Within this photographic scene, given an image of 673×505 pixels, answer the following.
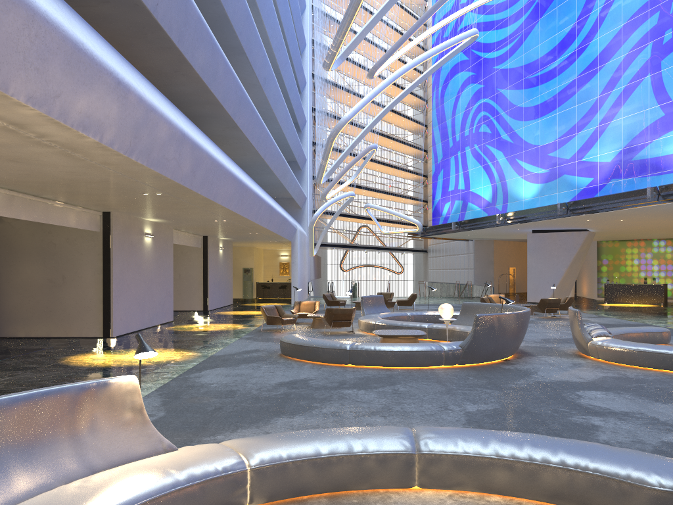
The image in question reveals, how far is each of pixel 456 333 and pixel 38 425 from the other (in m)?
11.5

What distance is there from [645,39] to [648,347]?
1734 centimetres

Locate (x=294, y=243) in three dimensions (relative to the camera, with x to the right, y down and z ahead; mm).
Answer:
(-2293, -1581, 32004)

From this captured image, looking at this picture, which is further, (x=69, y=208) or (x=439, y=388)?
(x=69, y=208)

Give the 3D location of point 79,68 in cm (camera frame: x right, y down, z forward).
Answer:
(-281, -222, 635)

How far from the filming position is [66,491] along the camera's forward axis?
3.61 m

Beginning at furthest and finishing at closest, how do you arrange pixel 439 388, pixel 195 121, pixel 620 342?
1. pixel 195 121
2. pixel 620 342
3. pixel 439 388

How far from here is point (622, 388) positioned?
8.81 m

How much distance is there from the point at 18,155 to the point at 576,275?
99.5 feet

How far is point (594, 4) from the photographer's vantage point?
25.5 m

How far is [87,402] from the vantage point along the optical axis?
4.19m

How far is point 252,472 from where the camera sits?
14.1 feet

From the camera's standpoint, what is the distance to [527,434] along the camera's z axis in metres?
4.88

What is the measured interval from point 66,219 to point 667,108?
68.7 feet

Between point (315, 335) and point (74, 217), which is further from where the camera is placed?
point (315, 335)

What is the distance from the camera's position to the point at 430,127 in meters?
58.6

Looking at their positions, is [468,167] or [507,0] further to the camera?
[468,167]

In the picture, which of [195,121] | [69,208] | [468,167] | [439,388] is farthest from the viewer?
[468,167]

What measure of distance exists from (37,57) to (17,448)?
3820 mm

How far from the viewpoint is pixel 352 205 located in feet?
160

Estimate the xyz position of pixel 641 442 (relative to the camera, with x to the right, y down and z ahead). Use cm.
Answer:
(317, 177, 605)

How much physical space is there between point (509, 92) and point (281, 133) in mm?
12665

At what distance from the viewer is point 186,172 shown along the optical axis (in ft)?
36.5
